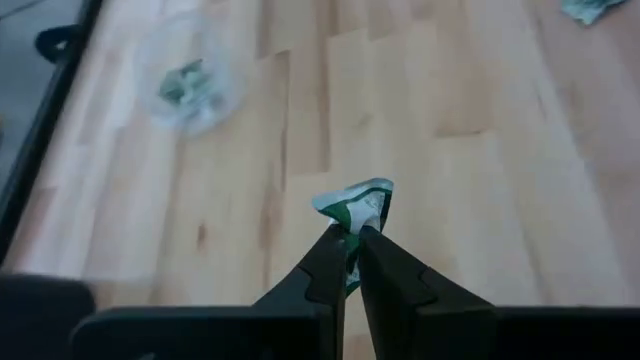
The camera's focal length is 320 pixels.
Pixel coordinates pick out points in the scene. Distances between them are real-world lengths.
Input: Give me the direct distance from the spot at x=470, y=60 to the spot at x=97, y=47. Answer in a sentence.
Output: The spot at x=470, y=60 and the spot at x=97, y=47 sit about 531 mm from each other.
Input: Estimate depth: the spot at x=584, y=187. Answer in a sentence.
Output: The spot at x=584, y=187 has a depth from the camera of 209 mm.
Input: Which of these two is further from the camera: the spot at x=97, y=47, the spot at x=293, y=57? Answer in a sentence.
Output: When the spot at x=97, y=47 and the spot at x=293, y=57 are compared by camera distance, the farther is the spot at x=97, y=47.
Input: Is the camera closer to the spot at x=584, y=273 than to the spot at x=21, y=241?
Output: yes
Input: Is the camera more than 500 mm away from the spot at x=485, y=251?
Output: no
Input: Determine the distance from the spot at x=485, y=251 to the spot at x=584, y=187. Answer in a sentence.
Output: The straight-line distance between the spot at x=485, y=251 and the spot at x=584, y=187 is 76 mm.
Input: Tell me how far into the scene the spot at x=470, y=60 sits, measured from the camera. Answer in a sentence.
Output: The camera is separated from the spot at x=470, y=60 by 273 mm.
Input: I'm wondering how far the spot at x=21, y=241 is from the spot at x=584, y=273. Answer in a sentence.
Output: The distance of the spot at x=584, y=273 from the spot at x=21, y=241 is about 547 mm.
